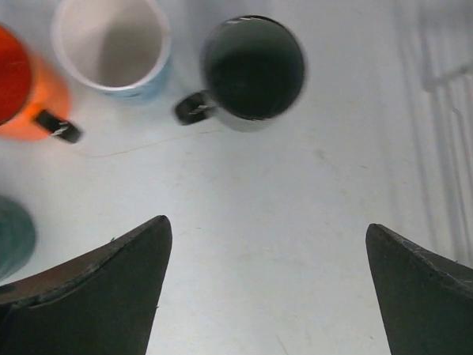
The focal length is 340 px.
### To shove the orange mug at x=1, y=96 toward the middle of the image, which side of it do you press on, right or left?
Left.

### Seen from the camera, would moving rightward make the gripper's sideways miss of the orange mug worse?
Yes.

